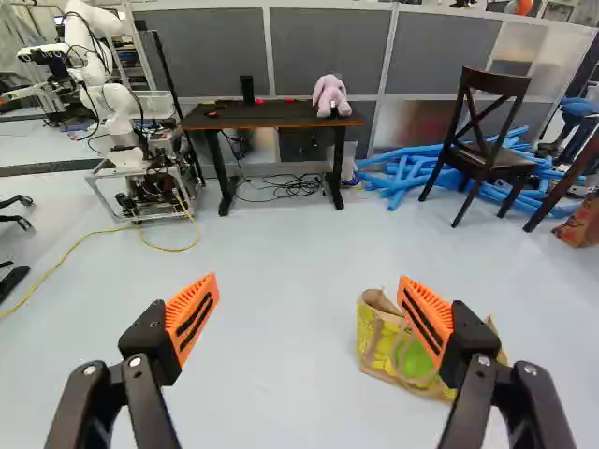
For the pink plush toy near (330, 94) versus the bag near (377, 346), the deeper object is the pink plush toy.
